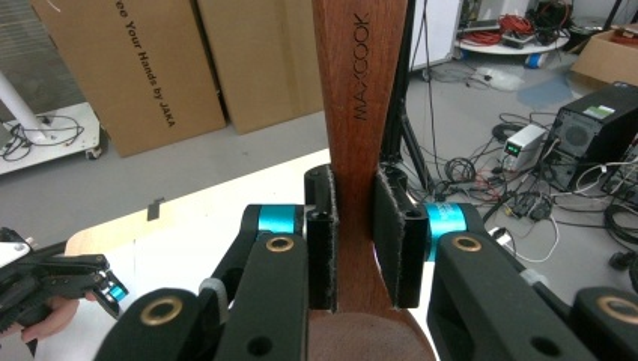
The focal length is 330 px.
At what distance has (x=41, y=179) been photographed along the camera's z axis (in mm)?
1826

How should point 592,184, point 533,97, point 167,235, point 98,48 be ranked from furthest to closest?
point 533,97
point 98,48
point 592,184
point 167,235

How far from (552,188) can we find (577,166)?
0.148 meters

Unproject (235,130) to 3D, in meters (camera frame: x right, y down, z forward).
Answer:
(-0.509, -0.304, 1.993)

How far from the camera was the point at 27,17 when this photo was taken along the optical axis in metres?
2.113

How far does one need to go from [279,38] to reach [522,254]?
152.9cm

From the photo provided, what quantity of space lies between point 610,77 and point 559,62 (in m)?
0.559

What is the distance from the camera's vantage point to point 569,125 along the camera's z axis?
1.279 meters

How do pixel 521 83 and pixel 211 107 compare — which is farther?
pixel 521 83

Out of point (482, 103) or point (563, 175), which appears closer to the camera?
point (563, 175)

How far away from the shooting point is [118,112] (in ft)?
5.716

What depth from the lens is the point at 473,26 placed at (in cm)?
242.7

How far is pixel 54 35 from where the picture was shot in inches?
56.98

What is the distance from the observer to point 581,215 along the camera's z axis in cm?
130.9

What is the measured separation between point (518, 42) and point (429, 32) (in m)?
0.631

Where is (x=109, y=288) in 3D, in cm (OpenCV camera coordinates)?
(-20.5, 10.5, 31.7)

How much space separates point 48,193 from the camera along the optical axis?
5.680 feet
